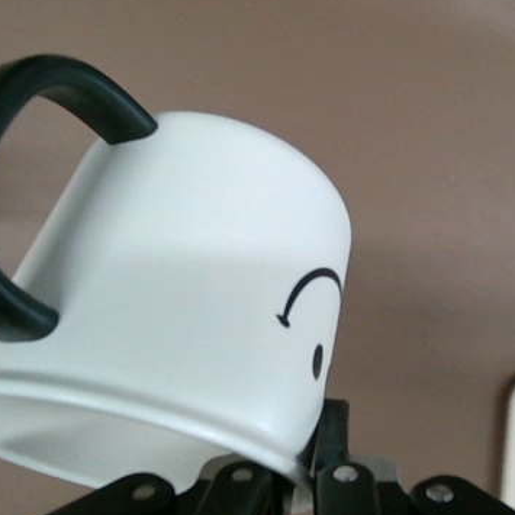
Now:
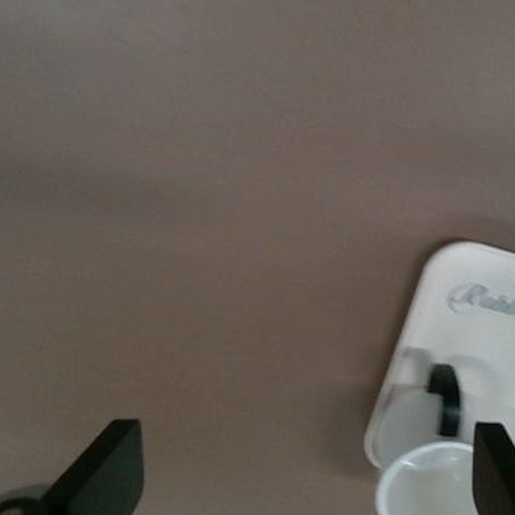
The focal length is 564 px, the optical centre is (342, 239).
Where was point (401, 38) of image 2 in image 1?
[449, 217]
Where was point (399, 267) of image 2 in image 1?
[485, 407]
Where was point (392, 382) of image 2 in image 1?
out of view
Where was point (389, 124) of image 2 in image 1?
[453, 285]
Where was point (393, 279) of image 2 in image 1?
[483, 419]
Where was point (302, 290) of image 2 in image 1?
[407, 449]
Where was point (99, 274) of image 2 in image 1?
hidden
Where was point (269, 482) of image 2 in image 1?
out of view
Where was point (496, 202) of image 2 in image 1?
out of view
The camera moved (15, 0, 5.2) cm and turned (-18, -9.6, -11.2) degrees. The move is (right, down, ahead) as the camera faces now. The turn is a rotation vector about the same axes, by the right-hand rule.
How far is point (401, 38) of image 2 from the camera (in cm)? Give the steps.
In image 1: (449, 217)
Lens distortion: small
With the camera's turn undone = (449, 217) rotated by (18, 9.6, 11.2) degrees = (582, 60)
Parallax in x = 582 − 401 = 181 px
Pixels from centre = 582 − 342 = 240 px
Depth = (focal length × move right − pixels from centre × move ahead) ÷ parallax = (564 × 15 − 240 × 5.2) ÷ 181 = (8460 − 1248) ÷ 181 = 7212 ÷ 181 = 39.8 cm
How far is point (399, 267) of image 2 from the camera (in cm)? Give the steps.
In image 1: (485, 407)
Lens distortion: small
With the camera's turn undone = (485, 407) rotated by (18, 9.6, 11.2) degrees = (562, 263)
Parallax in x = 562 − 399 = 163 px
Pixels from centre = 562 − 342 = 220 px
Depth = (focal length × move right − pixels from centre × move ahead) ÷ parallax = (564 × 15 − 220 × 5.2) ÷ 163 = (8460 − 1144) ÷ 163 = 7316 ÷ 163 = 44.9 cm
